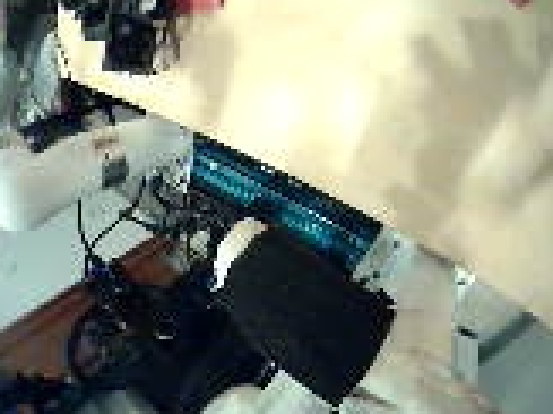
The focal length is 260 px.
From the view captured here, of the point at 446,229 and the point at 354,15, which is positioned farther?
the point at 446,229

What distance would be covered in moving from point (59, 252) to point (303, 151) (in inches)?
71.29

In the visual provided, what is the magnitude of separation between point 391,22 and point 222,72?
19.7 centimetres

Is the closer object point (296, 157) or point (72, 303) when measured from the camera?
point (296, 157)

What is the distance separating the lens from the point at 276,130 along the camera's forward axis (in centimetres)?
28.8

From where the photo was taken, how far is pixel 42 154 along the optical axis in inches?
9.29

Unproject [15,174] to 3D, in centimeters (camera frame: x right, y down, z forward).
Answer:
(-29.7, -3.5, 19.7)

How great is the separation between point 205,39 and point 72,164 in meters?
0.237

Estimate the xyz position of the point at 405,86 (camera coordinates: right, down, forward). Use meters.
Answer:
(0.119, -0.104, 0.207)

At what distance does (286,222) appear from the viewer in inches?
15.98

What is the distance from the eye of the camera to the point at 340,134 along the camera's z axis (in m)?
0.256

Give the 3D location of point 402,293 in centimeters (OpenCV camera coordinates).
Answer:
(12.2, 8.2, 23.2)

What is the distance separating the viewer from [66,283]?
1205 millimetres

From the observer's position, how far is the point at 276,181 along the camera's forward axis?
14.95 inches

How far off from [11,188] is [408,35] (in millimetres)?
434

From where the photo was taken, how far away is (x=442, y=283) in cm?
23.3

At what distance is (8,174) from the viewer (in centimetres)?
19.0

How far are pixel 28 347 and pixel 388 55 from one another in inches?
73.86

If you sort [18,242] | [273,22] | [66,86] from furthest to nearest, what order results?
[18,242] > [66,86] > [273,22]

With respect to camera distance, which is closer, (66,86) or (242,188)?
(242,188)

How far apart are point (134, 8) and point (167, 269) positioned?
174.7 centimetres

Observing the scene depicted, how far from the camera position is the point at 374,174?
25.8 centimetres

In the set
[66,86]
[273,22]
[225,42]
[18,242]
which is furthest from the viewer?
[18,242]
